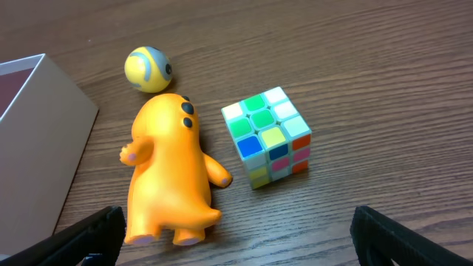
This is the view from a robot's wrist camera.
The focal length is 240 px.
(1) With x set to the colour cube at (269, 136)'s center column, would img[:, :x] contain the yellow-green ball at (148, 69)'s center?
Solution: yes
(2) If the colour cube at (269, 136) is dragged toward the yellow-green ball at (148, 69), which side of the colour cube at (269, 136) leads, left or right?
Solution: left
